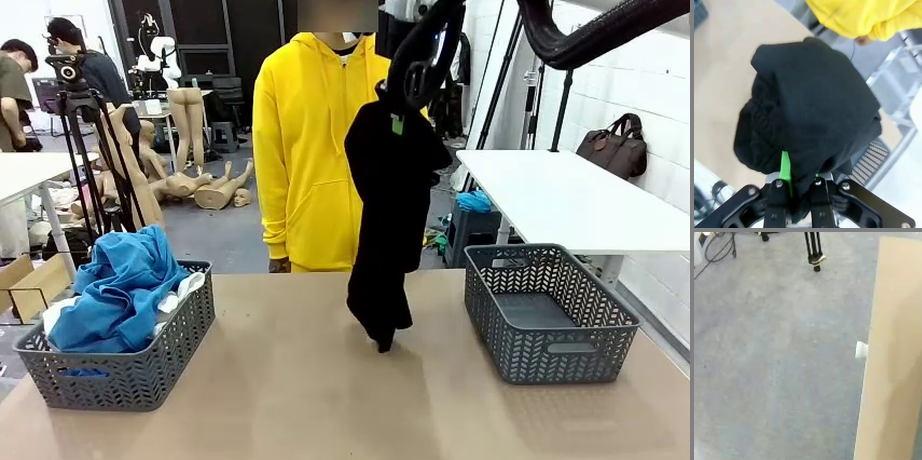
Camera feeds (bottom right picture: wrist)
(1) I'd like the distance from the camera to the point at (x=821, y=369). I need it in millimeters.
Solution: Estimated at 1467 millimeters.
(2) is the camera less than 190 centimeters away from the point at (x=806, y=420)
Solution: yes
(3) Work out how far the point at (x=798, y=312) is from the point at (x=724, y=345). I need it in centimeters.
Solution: It comes to 33.9 centimeters.
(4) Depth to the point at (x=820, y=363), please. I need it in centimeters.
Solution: Around 147.7 centimeters.
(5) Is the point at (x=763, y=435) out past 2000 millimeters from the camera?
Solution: no
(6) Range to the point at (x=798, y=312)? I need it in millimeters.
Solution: Roughly 1564 millimeters from the viewpoint.
